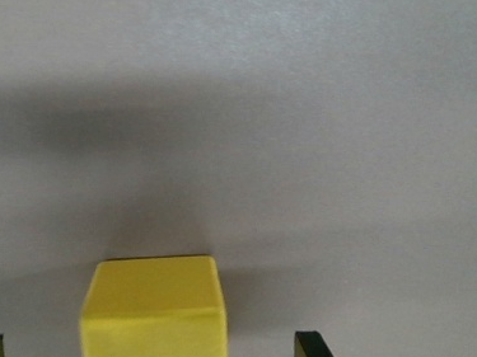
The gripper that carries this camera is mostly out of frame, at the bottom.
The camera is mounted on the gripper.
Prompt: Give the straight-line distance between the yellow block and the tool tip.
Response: around 0.9 centimeters

